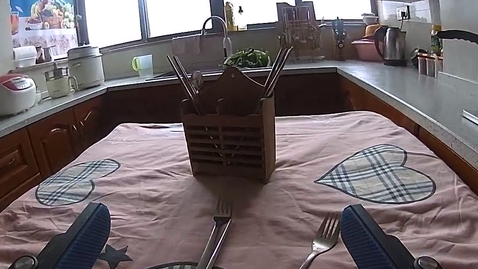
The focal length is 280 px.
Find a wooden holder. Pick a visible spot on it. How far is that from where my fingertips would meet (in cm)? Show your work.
Where the fingertips would meet: at (225, 200), depth ≈ 12.9 cm
Wooden holder: at (223, 145), depth ≈ 45.9 cm
Forward = object depth - fingertip depth = 45.9 - 12.9 = 33.0 cm
Right of the fingertips ≈ -0.1 cm
Down from the fingertips ≈ -0.1 cm
Total distance = √(forward² + right² + down²) = √(33.0² + (-0.1)² + (-0.1)²) = 33.0 cm
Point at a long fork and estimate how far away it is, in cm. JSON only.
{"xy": [326, 239], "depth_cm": 29.0}
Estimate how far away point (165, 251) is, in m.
0.303
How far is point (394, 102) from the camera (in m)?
0.668
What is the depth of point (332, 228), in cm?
30.4
